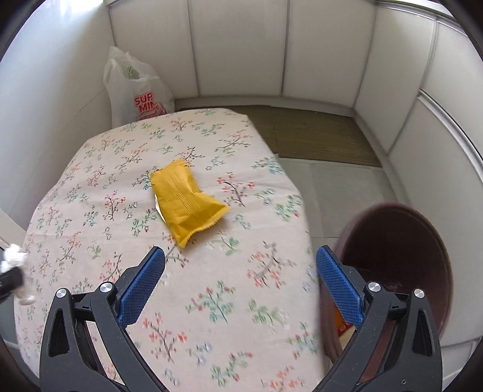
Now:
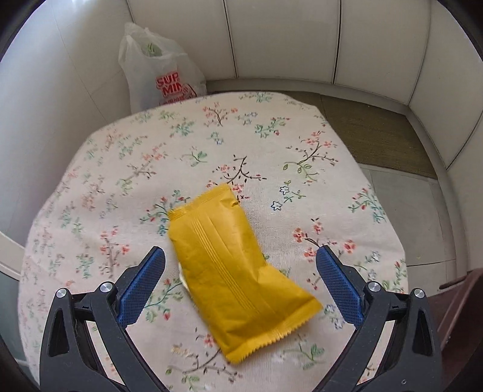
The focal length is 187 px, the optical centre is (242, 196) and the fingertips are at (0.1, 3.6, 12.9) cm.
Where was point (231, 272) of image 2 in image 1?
[181, 191]
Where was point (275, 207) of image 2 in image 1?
[208, 168]
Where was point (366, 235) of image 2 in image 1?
[263, 180]
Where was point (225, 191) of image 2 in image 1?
[181, 161]
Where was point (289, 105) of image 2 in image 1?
[226, 116]
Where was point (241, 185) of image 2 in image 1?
[191, 161]
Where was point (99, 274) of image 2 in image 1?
[102, 220]
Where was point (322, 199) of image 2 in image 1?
[235, 163]
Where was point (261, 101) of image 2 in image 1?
[208, 115]
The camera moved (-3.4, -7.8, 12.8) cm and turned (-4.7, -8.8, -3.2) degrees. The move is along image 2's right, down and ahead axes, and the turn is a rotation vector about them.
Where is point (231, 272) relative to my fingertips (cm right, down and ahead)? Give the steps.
Same point in image 1: (181, 191)
Lens distortion: small
With the camera's turn undone = (181, 191) rotated by (4.7, 8.8, 3.2) degrees = (212, 174)
Disparity in y = 174 - 272 = -98 px
Pixels from centre = 174 - 196 = -22 px
Depth = (focal length * move down - pixels from centre * move ahead) / disparity = (187 * (-7.8) - (-22) * 12.8) / (-98) = (-1458.6 - (-281.6)) / (-98) = -1177 / (-98) = 12.0 cm
Right of the camera ~ -0.7 cm
Down from the camera ~ 5.1 cm
Offset = (right, down, depth) - fingertips = (-0.7, 5.1, 12.0) - (0.1, 3.6, 12.9) = (-0.8, 1.5, -0.9) cm
Is that point where the fingertips would close? maybe
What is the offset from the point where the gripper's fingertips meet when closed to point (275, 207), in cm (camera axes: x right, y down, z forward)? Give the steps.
Same point in image 1: (208, 168)
Lens distortion: small
With the camera's turn undone = (208, 168) rotated by (4.7, 8.8, 3.2) degrees = (239, 152)
Disparity in y = 152 - 207 = -55 px
Pixels from centre = 152 - 196 = -44 px
Depth = (focal length * move down - pixels from centre * move ahead) / disparity = (187 * (-7.8) - (-44) * 12.8) / (-55) = (-1458.6 - (-563.2)) / (-55) = -895.4 / (-55) = 16.3 cm
Right of the camera = (x - centre x) * depth / focal length = (275 - 242) * 16.3 / 187 = 2.9 cm
Down from the camera = (y - centre y) * depth / focal length = (207 - 196) * 16.3 / 187 = 1.0 cm
Offset = (right, down, depth) - fingertips = (2.9, 1.0, 16.3) - (0.1, 3.6, 12.9) = (2.8, -2.6, 3.4) cm
Is that point where the fingertips would close? no
